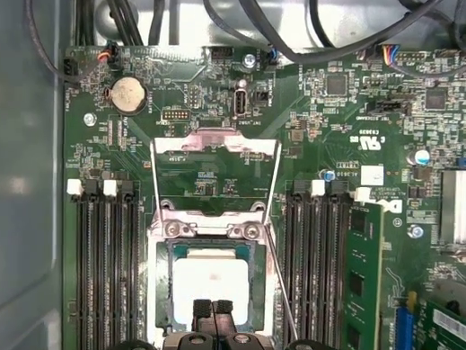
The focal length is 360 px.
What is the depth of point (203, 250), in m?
0.207
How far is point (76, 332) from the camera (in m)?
0.215
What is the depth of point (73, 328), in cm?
21.6
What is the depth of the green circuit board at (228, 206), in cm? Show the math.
Real size: about 22.2 cm
Edge pixels: (65, 205), (439, 209)
Size in pixels = sqrt((439 - 65)^2 + (209 - 205)^2) = 374 px
Depth = focal length * real size / size in pixels = 360 * 22.2 / 374 = 21.4 cm
